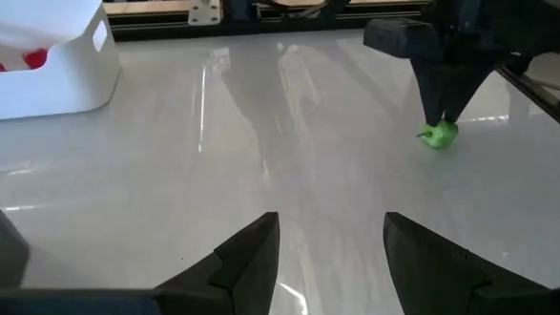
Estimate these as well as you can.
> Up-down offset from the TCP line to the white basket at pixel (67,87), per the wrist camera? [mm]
32 mm up
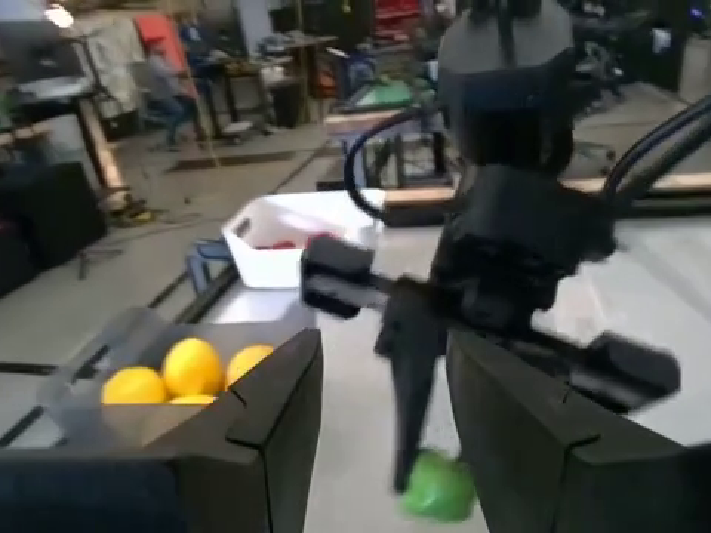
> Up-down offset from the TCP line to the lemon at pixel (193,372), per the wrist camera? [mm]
163 mm down
